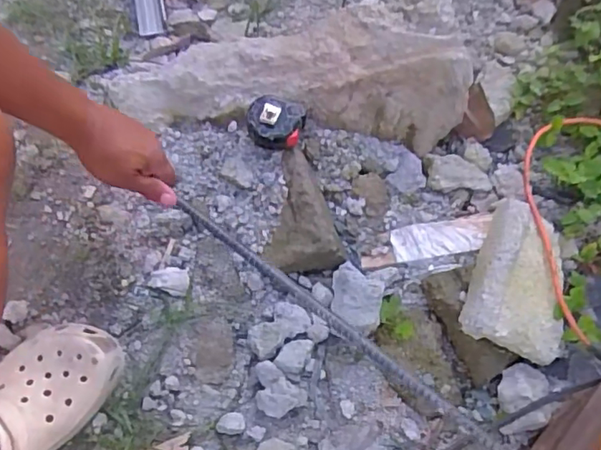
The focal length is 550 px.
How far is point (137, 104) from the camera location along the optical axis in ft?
2.797

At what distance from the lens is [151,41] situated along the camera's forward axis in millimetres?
978

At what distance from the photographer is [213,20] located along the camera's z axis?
3.378ft

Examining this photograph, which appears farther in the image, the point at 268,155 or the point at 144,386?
the point at 268,155

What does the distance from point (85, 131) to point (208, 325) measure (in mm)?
286

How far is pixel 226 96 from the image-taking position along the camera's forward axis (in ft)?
2.678

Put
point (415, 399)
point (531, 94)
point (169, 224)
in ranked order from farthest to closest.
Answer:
point (531, 94), point (169, 224), point (415, 399)

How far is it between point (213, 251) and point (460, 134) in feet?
1.376

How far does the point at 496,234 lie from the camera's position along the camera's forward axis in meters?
0.701

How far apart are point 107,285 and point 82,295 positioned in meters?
0.033

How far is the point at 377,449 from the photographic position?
645mm

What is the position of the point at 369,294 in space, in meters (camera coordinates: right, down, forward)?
(0.087, 0.090, 0.691)

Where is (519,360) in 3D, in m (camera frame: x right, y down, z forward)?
(0.271, 0.169, 0.663)

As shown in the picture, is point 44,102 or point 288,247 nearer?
point 44,102

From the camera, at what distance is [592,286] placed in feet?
2.329

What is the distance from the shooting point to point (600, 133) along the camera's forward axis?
786 mm

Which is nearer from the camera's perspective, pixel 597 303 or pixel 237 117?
pixel 597 303

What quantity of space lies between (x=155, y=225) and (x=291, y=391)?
297mm

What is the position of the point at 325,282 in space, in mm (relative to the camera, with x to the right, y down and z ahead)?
(34, 80, 739)

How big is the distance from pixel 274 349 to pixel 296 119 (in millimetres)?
314

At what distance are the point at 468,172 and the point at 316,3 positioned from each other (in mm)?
434

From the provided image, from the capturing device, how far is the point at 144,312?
0.699 meters

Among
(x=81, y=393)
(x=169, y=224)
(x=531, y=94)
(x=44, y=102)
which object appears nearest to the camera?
(x=44, y=102)
